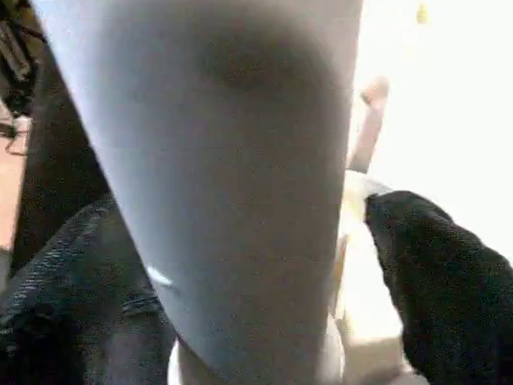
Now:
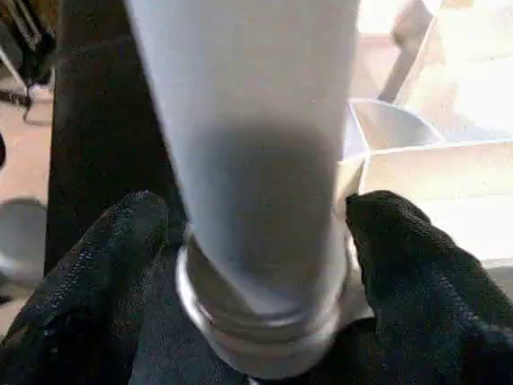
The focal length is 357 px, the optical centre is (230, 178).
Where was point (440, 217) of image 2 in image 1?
hidden
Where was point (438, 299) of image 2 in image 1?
on the gripper
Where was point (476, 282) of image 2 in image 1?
on the gripper
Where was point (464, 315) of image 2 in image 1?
on the gripper
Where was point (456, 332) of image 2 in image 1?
on the gripper
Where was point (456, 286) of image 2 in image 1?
on the gripper
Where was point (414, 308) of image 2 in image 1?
on the gripper
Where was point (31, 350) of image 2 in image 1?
on the gripper
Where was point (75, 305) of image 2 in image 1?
on the gripper
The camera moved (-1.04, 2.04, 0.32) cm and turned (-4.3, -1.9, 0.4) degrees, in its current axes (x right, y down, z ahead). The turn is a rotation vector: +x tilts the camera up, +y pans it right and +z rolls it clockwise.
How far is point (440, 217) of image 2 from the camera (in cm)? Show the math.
Match in image 1: hidden, so can't triangulate
Depth by eye ≈ 20.1 cm
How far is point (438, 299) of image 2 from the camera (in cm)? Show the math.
Match in image 1: it moves with the camera, so can't triangulate
Depth by eye ≈ 6.3 cm
